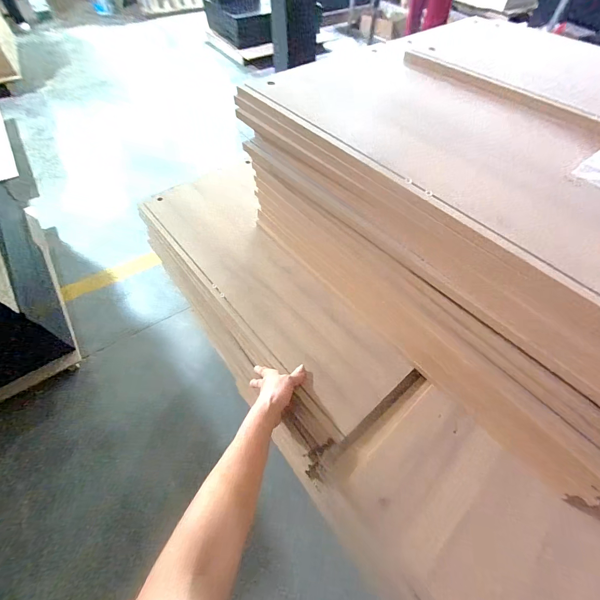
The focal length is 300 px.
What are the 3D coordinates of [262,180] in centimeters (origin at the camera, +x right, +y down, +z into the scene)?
(-8.1, -26.1, 66.3)

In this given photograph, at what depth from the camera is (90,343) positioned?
1439 mm

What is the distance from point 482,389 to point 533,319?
183 mm

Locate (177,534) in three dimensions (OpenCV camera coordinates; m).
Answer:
(-0.118, 0.226, 0.293)

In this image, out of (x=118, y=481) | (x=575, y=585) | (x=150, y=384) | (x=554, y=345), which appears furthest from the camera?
(x=150, y=384)

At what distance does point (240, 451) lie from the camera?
39.3 centimetres

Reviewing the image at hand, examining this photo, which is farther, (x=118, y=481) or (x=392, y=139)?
(x=118, y=481)

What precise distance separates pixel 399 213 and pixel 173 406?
132.0 centimetres

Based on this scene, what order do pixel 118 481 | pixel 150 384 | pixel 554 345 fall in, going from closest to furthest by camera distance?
pixel 554 345, pixel 118 481, pixel 150 384

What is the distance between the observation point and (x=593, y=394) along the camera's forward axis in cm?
34.4

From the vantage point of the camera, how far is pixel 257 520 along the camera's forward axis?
116.0 cm

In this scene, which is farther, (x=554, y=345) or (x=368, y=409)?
(x=368, y=409)

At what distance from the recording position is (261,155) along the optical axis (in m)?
0.583

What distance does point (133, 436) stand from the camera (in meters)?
1.259

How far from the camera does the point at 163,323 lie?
1517mm

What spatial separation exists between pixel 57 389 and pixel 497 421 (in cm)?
152.1

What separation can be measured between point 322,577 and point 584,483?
94.7 centimetres

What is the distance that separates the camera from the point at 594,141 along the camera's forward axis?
1.499 feet

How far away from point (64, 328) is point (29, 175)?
152.4 cm

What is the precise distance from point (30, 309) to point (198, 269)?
914mm

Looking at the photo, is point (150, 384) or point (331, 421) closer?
point (331, 421)

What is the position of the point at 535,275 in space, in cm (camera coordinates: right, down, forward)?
(25.2, -2.6, 32.5)

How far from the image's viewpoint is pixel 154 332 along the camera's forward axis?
1496mm
